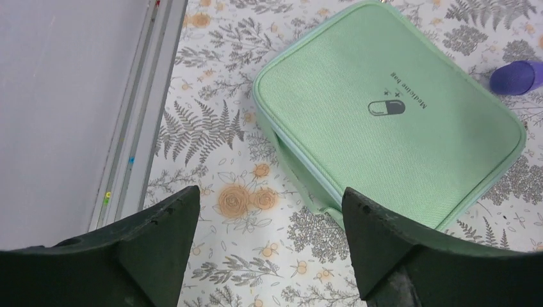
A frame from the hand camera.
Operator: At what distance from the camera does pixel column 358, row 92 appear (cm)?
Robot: 29.6 cm
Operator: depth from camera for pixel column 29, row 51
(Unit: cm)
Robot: 27.9 cm
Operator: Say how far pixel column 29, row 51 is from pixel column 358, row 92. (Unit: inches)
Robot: 13.6 in
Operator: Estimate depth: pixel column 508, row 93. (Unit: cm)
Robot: 39.1 cm
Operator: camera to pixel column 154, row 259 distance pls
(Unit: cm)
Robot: 9.2 cm
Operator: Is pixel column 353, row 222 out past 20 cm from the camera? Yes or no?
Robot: no
